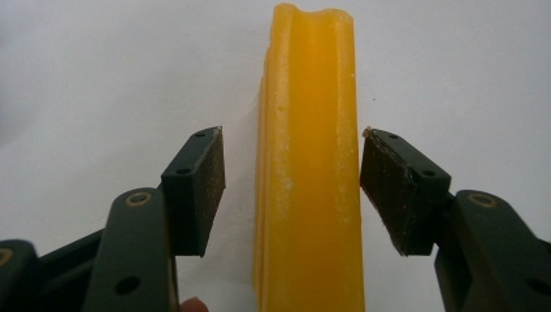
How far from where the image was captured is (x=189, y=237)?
8.0 cm

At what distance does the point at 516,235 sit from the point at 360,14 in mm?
163

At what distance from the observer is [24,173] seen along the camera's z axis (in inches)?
5.46

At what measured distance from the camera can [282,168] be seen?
0.088 meters

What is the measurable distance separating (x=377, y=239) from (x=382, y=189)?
7.3 cm

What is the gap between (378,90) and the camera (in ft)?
0.567

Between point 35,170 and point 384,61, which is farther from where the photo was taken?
point 384,61

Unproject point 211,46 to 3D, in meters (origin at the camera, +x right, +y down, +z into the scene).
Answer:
(-0.038, -0.065, 0.165)

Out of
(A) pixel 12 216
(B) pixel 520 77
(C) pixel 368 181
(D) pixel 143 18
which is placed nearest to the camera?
(C) pixel 368 181

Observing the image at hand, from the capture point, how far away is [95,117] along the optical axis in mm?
148

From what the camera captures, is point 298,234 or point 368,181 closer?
point 298,234

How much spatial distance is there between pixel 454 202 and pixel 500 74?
16.6 centimetres

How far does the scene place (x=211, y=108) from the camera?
0.157m

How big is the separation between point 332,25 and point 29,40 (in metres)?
0.164

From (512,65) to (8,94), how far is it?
0.995 ft

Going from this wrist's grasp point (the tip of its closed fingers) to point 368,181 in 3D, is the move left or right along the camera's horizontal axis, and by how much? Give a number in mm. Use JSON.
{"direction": "right", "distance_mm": 29}

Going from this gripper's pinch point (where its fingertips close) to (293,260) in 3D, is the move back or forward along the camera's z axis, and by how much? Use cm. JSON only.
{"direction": "back", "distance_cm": 2.5}

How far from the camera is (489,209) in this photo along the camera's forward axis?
6.9 centimetres

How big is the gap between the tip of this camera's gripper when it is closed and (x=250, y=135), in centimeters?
5.3

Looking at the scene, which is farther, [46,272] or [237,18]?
[237,18]

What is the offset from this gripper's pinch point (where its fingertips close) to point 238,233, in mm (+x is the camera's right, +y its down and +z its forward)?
(-24, 44, 38)

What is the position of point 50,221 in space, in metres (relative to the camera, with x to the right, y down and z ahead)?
(-0.109, 0.032, 0.136)

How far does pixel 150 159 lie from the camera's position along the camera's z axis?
0.148 meters

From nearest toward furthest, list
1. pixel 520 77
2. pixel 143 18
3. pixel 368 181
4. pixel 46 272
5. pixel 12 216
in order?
pixel 46 272, pixel 368 181, pixel 12 216, pixel 143 18, pixel 520 77

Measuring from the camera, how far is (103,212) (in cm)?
13.9

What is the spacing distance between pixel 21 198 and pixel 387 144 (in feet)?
0.552

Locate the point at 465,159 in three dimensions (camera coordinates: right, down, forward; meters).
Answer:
(0.116, 0.002, 0.171)
